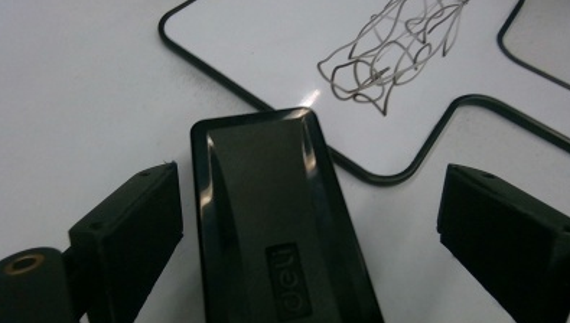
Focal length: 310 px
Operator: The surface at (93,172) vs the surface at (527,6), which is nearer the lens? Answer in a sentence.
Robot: The surface at (93,172) is closer.
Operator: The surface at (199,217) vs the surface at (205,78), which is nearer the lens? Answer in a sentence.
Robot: The surface at (199,217) is closer.
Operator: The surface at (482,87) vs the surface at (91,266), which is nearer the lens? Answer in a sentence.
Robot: The surface at (91,266) is closer.
